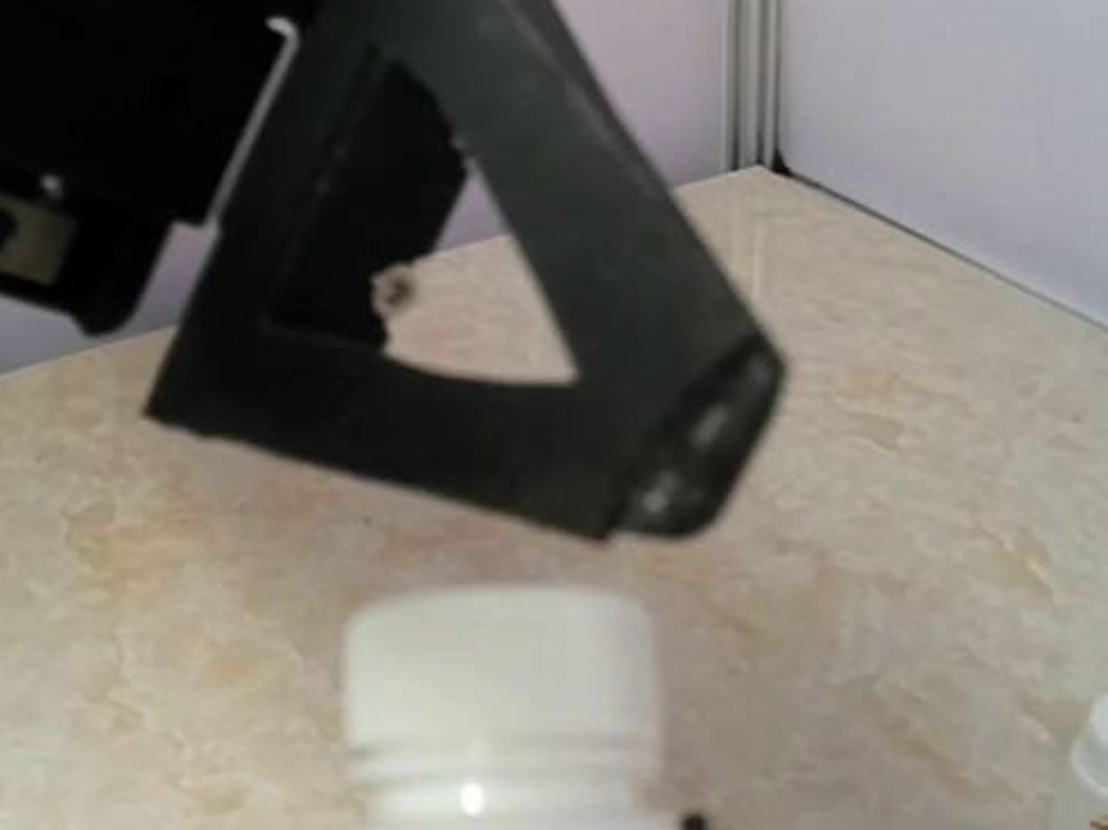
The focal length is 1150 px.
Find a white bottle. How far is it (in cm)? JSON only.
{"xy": [494, 690], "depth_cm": 7.8}
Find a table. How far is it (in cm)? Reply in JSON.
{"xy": [901, 430], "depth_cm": 57.8}
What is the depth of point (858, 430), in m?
0.581
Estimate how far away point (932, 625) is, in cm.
45.1
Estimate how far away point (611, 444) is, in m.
0.079
